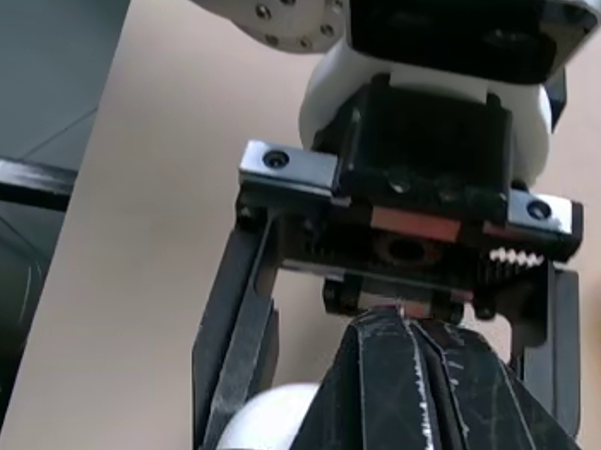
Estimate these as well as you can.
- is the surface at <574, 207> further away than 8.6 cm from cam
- yes
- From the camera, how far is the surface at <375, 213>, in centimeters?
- approx. 13.3 cm
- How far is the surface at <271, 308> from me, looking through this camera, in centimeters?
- approx. 14.6 cm
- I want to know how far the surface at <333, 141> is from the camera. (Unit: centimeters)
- approx. 15.9 cm
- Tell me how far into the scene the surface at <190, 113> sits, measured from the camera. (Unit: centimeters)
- approx. 32.0 cm
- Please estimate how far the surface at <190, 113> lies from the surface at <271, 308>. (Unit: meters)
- approx. 0.191 m
